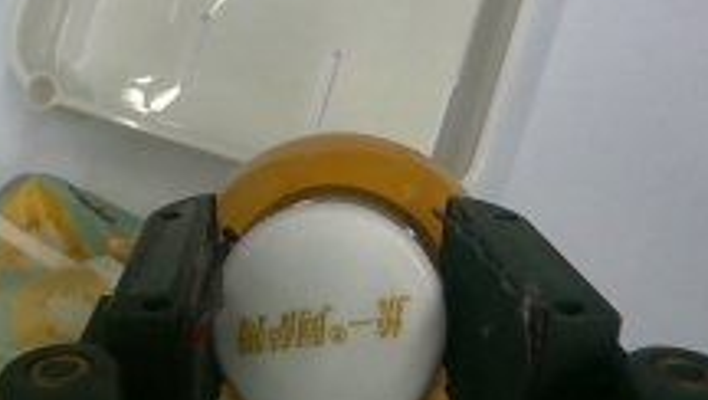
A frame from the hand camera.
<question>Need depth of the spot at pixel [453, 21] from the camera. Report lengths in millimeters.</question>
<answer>325 millimeters</answer>
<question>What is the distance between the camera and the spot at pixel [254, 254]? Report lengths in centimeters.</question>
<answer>9.5 centimeters</answer>
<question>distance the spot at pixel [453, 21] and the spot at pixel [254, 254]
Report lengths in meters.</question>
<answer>0.252 meters</answer>
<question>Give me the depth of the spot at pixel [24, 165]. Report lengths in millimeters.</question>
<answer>329 millimeters</answer>
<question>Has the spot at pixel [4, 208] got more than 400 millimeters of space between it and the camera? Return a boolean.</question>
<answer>false</answer>
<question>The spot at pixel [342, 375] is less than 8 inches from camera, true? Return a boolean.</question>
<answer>true</answer>
